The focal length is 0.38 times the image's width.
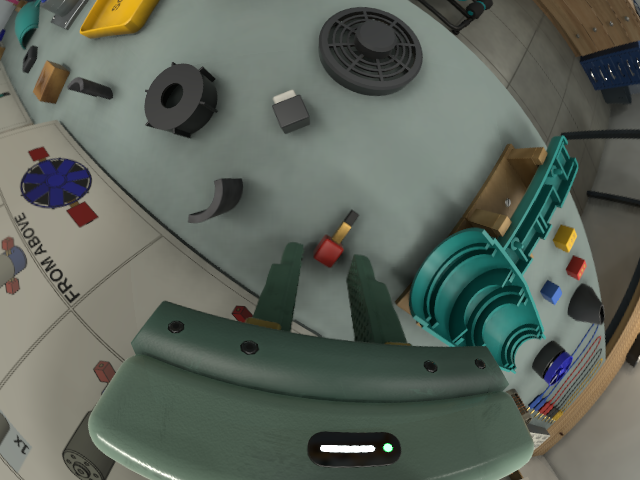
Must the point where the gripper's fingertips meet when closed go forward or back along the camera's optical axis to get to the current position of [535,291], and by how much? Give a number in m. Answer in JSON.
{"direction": "forward", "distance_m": 0.031}

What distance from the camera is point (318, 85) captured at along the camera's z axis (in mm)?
139

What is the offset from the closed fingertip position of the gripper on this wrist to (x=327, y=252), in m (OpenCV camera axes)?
(0.001, -0.006, 0.000)

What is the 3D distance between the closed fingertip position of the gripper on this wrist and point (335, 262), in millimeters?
18

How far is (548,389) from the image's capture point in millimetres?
244

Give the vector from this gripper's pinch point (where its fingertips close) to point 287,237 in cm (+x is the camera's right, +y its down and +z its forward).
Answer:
(-2.6, -1.6, 1.2)

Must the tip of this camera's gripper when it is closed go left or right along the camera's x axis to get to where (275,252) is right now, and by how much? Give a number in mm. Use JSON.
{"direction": "left", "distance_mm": 35}

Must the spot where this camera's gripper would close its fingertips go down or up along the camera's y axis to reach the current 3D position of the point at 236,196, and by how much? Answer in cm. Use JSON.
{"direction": "up", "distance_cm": 4.2}

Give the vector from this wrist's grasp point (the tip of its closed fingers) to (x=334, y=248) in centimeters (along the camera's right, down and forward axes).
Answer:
(0.5, -0.9, 0.0)

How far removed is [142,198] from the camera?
0.15 metres

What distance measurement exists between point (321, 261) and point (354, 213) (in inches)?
1.45

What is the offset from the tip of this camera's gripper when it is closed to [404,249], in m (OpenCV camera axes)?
(0.057, -0.007, 0.016)

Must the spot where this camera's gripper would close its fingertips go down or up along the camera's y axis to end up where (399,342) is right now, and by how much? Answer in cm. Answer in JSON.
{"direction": "down", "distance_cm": 2.5}

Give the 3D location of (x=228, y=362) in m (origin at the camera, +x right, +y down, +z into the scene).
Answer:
(-0.021, 0.029, 0.049)

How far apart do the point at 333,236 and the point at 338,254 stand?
0.01 m

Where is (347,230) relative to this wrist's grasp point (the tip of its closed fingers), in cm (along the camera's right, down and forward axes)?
(1.4, -2.0, 0.1)

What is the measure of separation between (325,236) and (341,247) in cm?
1.3

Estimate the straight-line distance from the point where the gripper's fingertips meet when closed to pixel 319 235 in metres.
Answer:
0.02

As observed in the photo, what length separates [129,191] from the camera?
0.497 ft

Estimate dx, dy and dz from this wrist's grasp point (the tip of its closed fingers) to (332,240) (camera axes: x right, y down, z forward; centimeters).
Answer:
(0.4, -1.4, 0.2)
